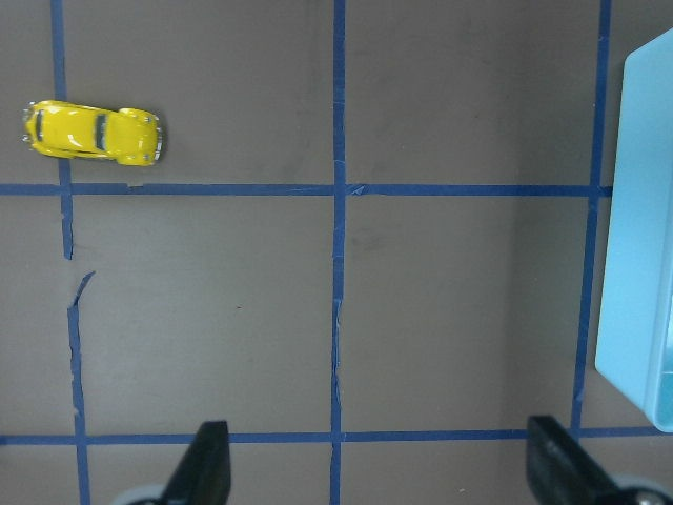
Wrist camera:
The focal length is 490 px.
1. Fingertips to the yellow beetle car, what's the distance? Measure in mm. Digits only.
378
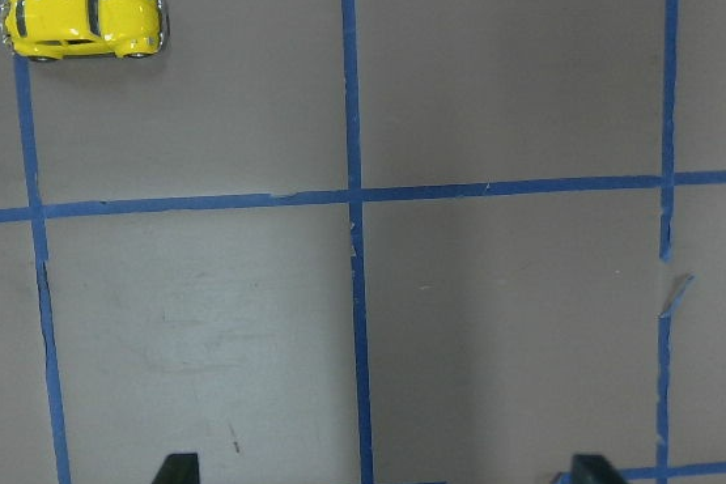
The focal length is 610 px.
2. Fingertips to the yellow beetle car, what's the distance? Measure in mm. Digits only.
374
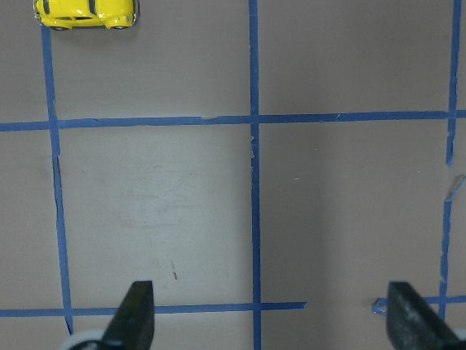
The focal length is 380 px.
3. Fingertips to the yellow beetle car, what's the distance? Measure in mm. Digits only.
389
